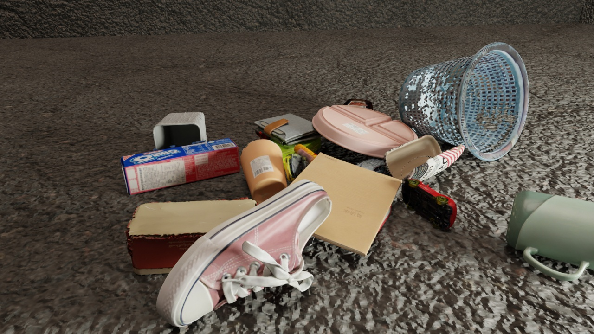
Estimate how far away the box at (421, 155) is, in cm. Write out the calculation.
Edges: (390, 174), (463, 145)
Physical size ≈ 14.3 cm
Apparent size = √((463 - 390)² + (174 - 145)²) = 79 px
Focal length ≈ 430 px
Distance = focal length · physical size / apparent size = 430 · 14.3 / 79 = 77.8 cm
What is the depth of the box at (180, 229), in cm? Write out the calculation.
Edges: (134, 212), (255, 205)
Physical size ≈ 16.3 cm
Apparent size = √((255 - 134)² + (212 - 205)²) = 121 px
Distance = focal length · physical size / apparent size = 430 · 16.3 / 121 = 57.9 cm
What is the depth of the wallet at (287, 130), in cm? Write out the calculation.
Edges: (254, 122), (318, 135)
Physical size ≈ 14.1 cm
Apparent size = √((318 - 254)² + (135 - 122)²) = 65 px
Distance = focal length · physical size / apparent size = 430 · 14.1 / 65 = 93.3 cm
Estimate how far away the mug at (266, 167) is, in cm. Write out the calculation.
Edges: (254, 140), (272, 195)
Physical size ≈ 9.9 cm
Apparent size = √((272 - 254)² + (195 - 140)²) = 58 px
Distance = focal length · physical size / apparent size = 430 · 9.9 / 58 = 73.4 cm
